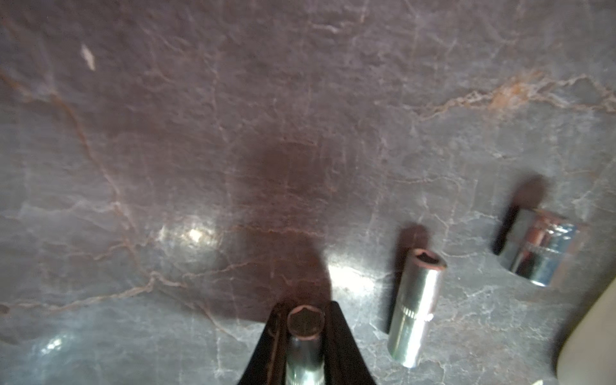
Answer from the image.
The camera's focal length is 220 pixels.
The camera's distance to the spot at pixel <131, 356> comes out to 9 cm.
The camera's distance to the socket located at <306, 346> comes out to 8 cm.
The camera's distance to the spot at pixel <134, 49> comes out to 6 cm.
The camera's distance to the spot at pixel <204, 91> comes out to 7 cm.
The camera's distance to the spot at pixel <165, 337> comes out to 9 cm.
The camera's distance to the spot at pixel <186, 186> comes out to 8 cm.
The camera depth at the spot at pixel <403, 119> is 8 cm.
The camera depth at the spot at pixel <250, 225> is 8 cm.
